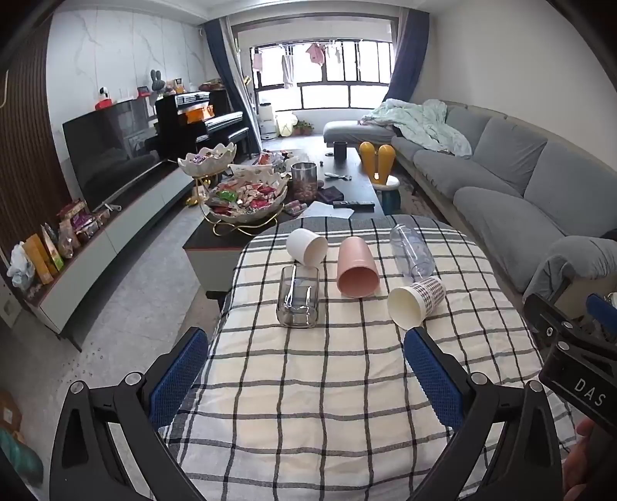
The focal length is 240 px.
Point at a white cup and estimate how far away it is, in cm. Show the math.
Location: (307, 247)
Edges: (286, 239), (325, 256)
Span in pixels = sqrt((325 - 286)**2 + (256 - 239)**2) = 43 px
Actual span ~ 8.8 cm
Depth = focal length * actual span / span in pixels = 240 * 8.8 / 43 = 49.1 cm
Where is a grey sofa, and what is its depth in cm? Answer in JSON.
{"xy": [501, 185], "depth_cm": 109.1}
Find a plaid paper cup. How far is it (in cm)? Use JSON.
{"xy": [417, 301], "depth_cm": 32.2}
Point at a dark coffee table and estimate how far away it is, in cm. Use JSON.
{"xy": [347, 185], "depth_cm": 104.4}
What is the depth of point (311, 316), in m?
0.385
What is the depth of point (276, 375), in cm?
31.7
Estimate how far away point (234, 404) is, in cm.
28.0
